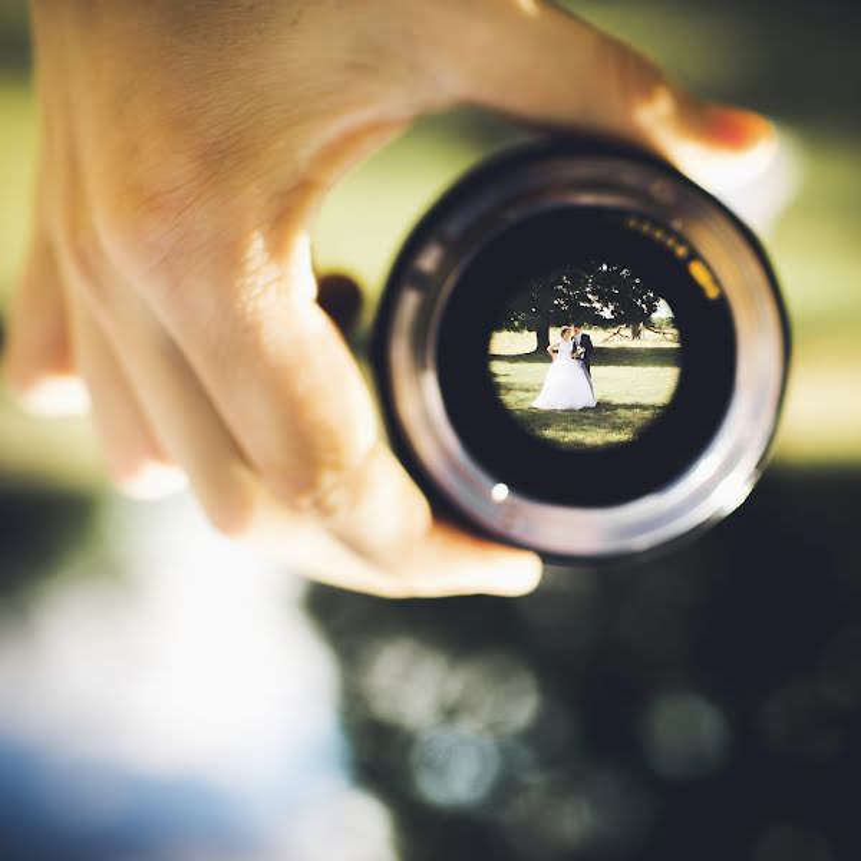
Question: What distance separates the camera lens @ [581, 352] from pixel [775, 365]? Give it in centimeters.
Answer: approximately 3.5 cm

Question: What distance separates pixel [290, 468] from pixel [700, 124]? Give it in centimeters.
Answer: approximately 9.2 cm

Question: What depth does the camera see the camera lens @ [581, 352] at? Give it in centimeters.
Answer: approximately 23.6 cm

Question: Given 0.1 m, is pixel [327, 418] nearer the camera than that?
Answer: no

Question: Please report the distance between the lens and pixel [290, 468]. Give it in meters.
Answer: approximately 0.238 m

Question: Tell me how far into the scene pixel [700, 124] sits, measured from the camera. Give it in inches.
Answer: approximately 9.3 in

